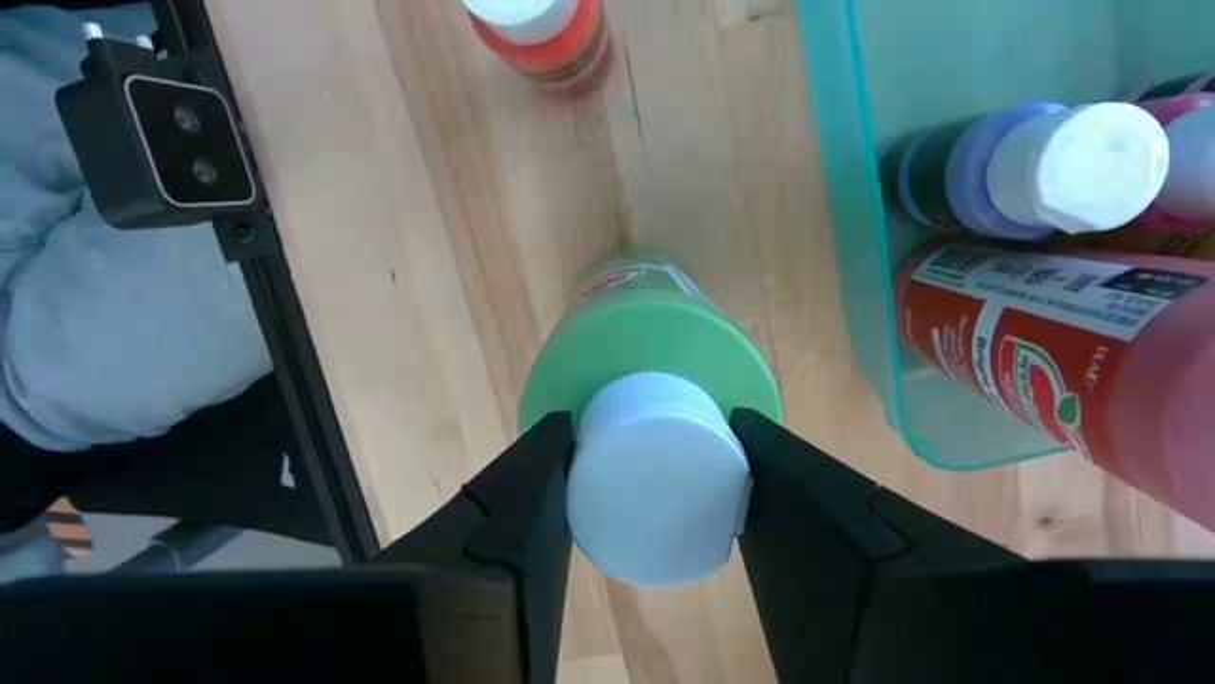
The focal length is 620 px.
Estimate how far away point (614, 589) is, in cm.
27.6
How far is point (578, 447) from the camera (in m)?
0.090
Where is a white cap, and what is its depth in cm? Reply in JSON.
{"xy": [659, 474], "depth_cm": 8.6}
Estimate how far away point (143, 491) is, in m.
0.563
